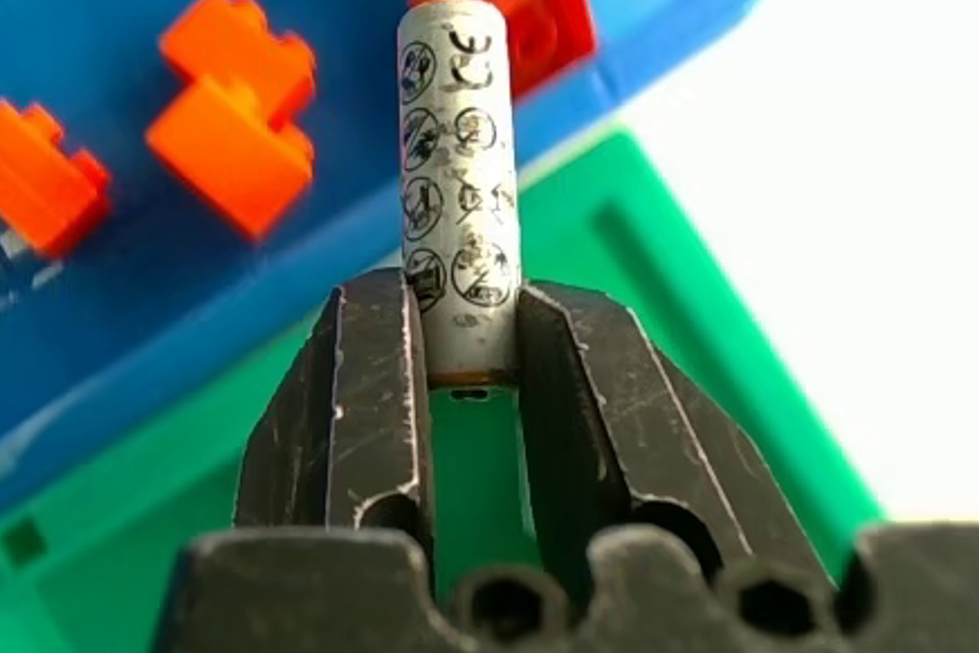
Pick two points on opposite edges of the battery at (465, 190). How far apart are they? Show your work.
True size ≈ 1.5 cm
Opposite edges: (399, 194), (518, 188)
Apparent size = √((518 - 399)² + (194 - 188)²) = 119 px
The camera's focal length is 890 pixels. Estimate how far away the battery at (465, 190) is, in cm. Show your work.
Distance = focal length · true size / apparent size = 890 · 1.5 / 119 = 11.2 cm
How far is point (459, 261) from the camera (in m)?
0.107
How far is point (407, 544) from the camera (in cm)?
5.9
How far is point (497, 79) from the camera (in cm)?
11.7
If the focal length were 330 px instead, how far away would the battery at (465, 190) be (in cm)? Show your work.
Distance = focal length · true size / apparent size = 330 · 1.5 / 119 = 4.2 cm
